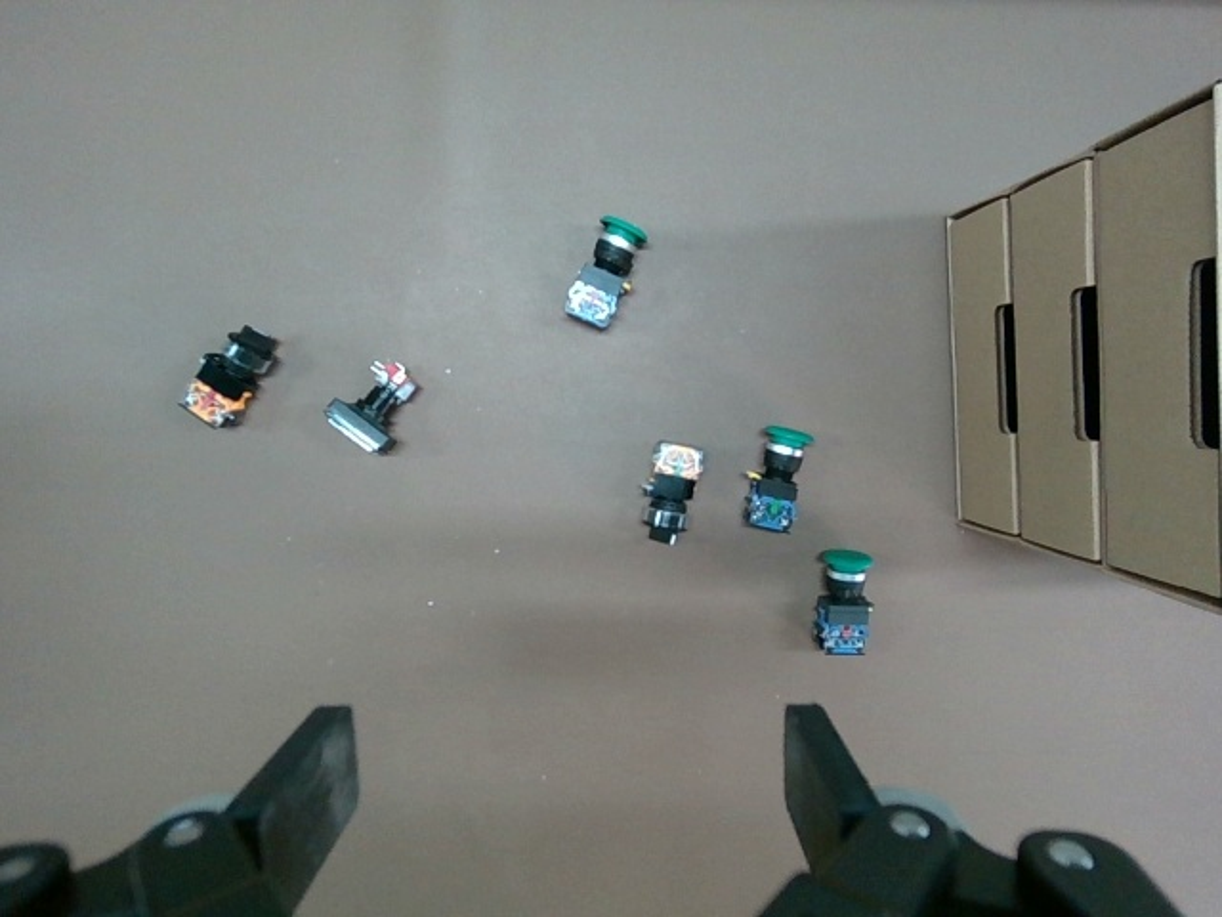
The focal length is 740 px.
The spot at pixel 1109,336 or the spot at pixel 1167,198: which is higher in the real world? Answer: The one that's higher is the spot at pixel 1167,198.
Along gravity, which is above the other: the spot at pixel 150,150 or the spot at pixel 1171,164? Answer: Of the spot at pixel 150,150 and the spot at pixel 1171,164, the spot at pixel 1171,164 is higher.
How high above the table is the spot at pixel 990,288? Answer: The spot at pixel 990,288 is 2 inches above the table.
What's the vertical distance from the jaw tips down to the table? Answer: To bring its tips level with the table, the hand must descend 17 inches.
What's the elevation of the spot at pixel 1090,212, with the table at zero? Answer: Relative to the table, the height of the spot at pixel 1090,212 is 7 inches.
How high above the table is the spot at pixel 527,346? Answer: Measured up from the table, the spot at pixel 527,346 is at 0 inches.
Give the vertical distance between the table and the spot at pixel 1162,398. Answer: Relative to the table, the height of the spot at pixel 1162,398 is 8 inches.
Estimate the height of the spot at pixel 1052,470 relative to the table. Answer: The spot at pixel 1052,470 is 5 inches above the table.
